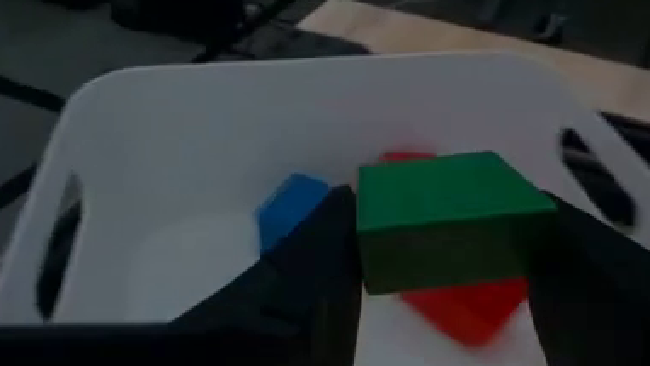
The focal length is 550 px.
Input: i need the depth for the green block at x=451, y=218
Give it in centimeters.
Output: 8.9
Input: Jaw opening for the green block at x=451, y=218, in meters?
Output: 0.033
